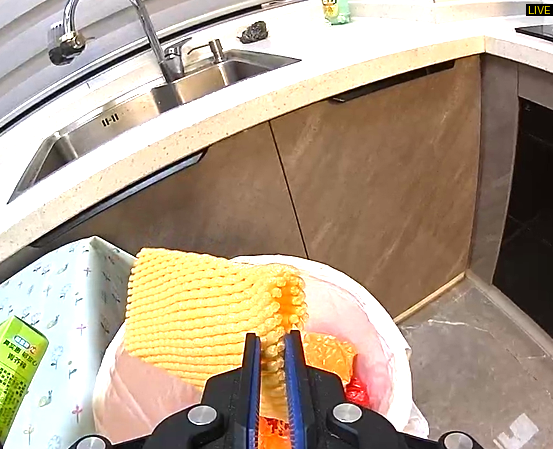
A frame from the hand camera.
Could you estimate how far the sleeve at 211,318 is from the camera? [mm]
147
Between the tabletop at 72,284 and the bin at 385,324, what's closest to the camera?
bin
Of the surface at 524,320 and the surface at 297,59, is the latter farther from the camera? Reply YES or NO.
NO.
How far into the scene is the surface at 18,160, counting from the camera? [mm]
767
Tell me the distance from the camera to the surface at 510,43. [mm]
529
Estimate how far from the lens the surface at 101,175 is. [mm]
446
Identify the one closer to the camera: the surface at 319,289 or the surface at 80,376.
surface at 80,376
